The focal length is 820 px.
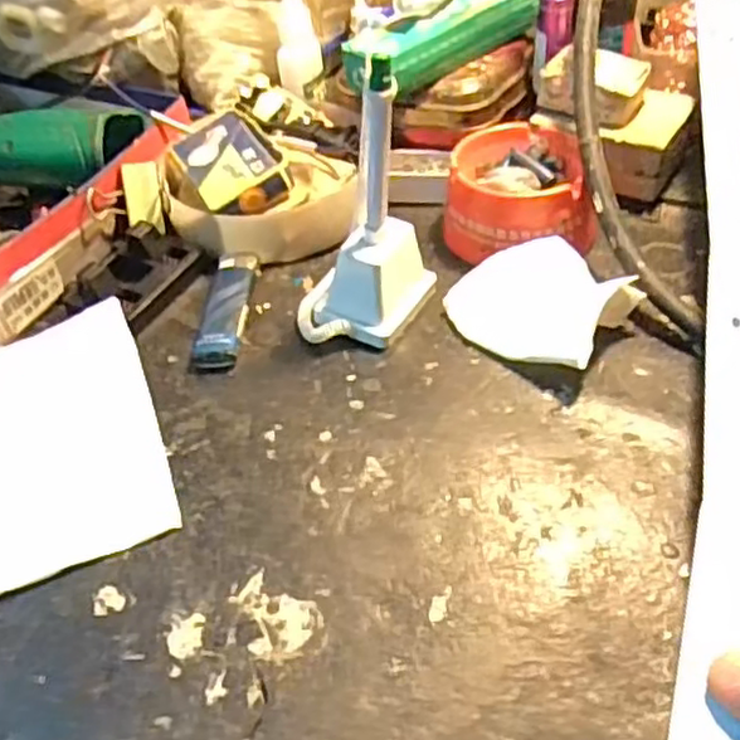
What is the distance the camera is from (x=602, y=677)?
0.292m

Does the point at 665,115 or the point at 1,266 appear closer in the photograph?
the point at 1,266

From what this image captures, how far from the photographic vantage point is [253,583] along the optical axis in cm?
32.5

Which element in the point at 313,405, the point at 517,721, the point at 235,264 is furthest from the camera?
the point at 235,264

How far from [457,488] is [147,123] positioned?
0.990 feet

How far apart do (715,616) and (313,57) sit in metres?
0.424

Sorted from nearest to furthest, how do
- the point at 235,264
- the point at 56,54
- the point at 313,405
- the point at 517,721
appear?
the point at 517,721 < the point at 313,405 < the point at 235,264 < the point at 56,54

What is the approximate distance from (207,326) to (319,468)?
110 millimetres

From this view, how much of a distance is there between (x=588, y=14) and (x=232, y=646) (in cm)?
36.2

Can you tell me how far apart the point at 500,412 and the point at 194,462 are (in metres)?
0.141

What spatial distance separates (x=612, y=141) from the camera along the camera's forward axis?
18.46 inches

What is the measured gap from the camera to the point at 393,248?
41.1cm

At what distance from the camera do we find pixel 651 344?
407 mm

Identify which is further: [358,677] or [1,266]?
[1,266]

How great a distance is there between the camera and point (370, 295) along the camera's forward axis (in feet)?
1.336

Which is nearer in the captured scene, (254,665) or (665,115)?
(254,665)

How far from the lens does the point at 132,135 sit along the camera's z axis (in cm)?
48.8

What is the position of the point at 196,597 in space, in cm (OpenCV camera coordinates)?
(-6.7, 8.9, 32.4)

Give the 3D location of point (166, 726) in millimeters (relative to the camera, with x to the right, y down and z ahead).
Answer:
(-70, 123, 289)

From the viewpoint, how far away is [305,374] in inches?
16.06

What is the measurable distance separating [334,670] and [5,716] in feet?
0.389

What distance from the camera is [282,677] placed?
11.77 inches

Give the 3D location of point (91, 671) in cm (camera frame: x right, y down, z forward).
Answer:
(-10.2, 11.1, 30.8)
